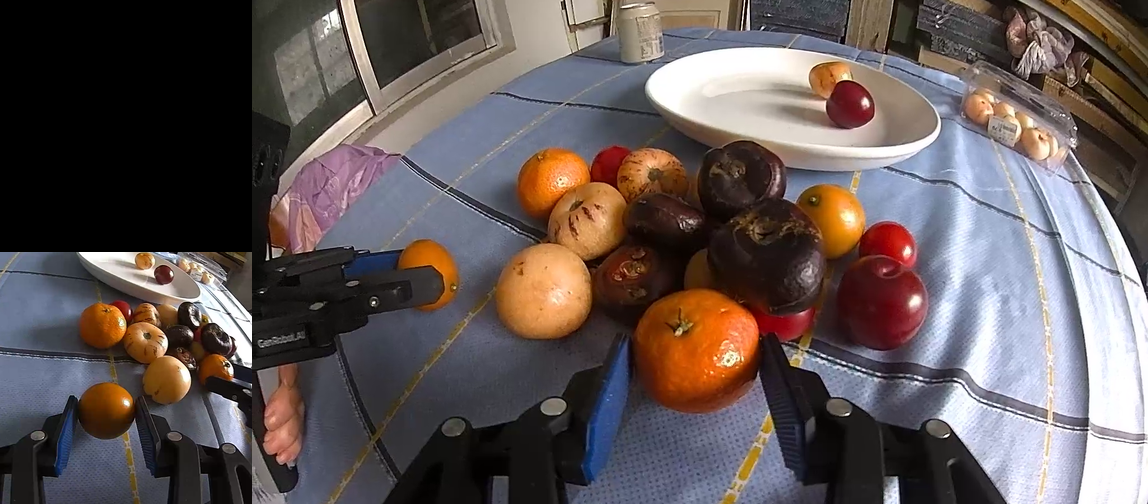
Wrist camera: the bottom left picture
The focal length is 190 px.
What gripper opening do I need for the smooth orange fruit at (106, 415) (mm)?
35
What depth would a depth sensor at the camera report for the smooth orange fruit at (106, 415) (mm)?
105
